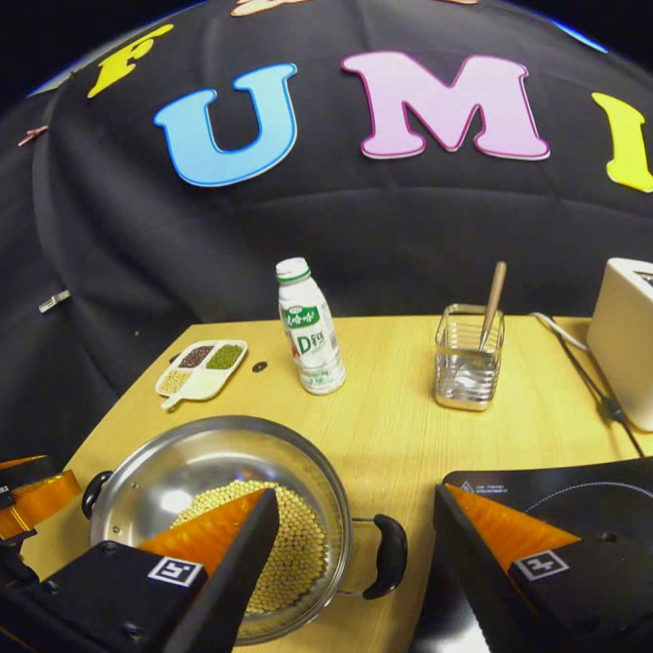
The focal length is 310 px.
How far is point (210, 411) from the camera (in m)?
0.44
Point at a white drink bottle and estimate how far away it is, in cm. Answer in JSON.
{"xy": [300, 300], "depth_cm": 35.3}
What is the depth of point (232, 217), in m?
0.59
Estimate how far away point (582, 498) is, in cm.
18.7
